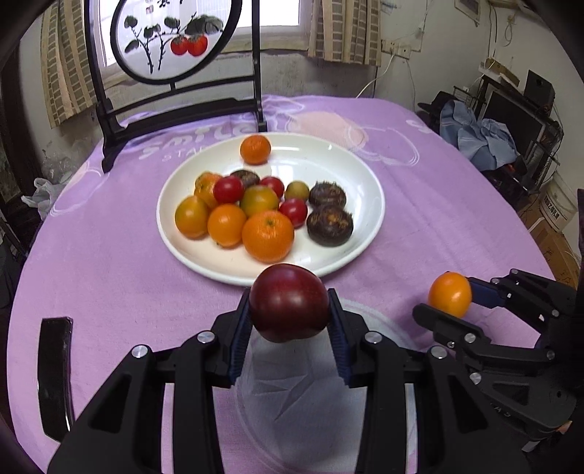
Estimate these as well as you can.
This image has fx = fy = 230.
the white plate at [360, 175] / the dark red tomato at [288, 302] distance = 22.8 centimetres.
which nearer the dark red tomato at [288, 302] or the white plate at [360, 175] = The dark red tomato.
width (the dark red tomato at [288, 302]) = 3.6 centimetres.
depth reading for the purple cloth at [438, 219] = 25.5 centimetres.
